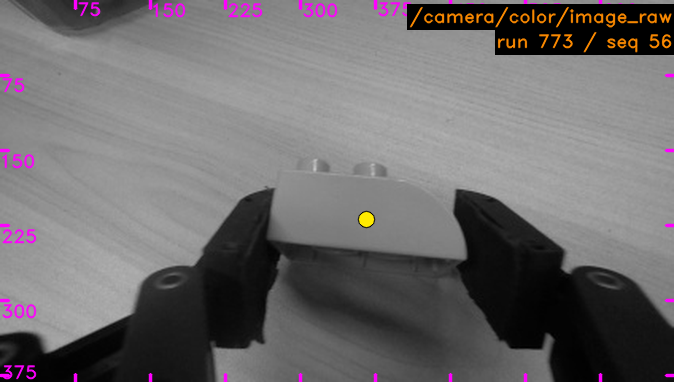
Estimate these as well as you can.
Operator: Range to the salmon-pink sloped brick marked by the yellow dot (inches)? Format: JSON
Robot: {"answer_in": 3.1}
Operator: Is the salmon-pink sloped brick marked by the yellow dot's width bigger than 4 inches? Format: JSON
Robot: {"answer": false}
